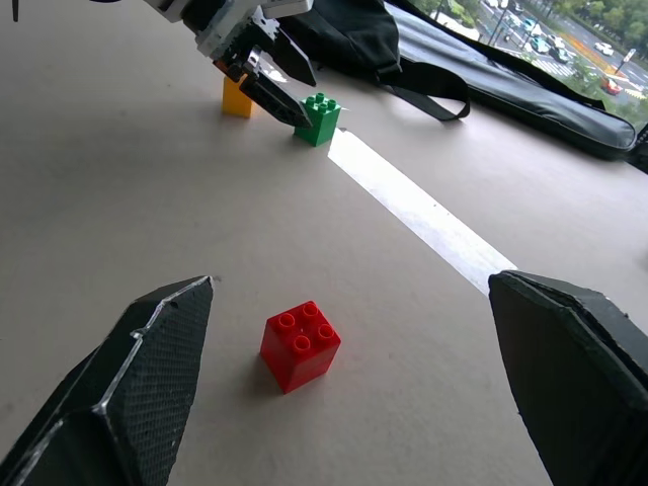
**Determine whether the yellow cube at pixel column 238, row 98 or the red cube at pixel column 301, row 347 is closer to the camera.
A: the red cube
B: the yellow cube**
A

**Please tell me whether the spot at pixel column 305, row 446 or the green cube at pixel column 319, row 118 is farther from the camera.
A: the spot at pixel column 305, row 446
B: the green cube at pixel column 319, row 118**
B

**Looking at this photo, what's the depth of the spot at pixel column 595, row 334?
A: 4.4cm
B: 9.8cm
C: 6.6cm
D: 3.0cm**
C

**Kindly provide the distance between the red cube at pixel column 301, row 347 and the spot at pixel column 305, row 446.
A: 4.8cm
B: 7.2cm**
A

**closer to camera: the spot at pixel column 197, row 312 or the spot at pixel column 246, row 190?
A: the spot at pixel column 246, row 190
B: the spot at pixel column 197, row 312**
B

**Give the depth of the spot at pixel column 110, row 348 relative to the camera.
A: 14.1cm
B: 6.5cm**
B

